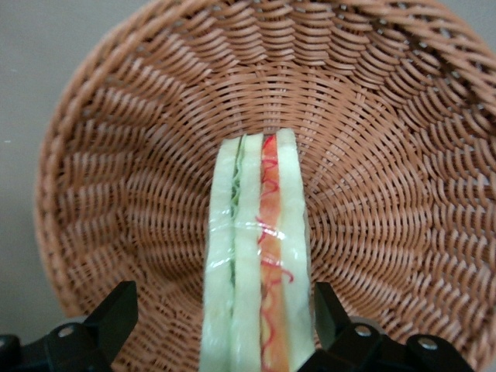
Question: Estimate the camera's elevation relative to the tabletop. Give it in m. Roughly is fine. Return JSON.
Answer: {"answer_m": 0.22}

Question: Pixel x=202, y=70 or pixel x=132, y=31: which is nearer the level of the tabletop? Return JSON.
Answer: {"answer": "pixel x=202, y=70"}

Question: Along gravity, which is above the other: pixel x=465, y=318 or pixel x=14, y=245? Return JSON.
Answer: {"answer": "pixel x=465, y=318"}

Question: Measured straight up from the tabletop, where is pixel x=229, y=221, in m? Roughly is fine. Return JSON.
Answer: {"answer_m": 0.07}

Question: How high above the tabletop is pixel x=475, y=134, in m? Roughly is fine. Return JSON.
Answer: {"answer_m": 0.04}

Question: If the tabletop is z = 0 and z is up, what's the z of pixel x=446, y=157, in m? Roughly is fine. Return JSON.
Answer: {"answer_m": 0.02}

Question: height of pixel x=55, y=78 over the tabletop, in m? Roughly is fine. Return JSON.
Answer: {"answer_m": 0.00}

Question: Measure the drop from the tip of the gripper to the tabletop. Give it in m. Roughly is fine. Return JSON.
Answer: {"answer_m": 0.07}

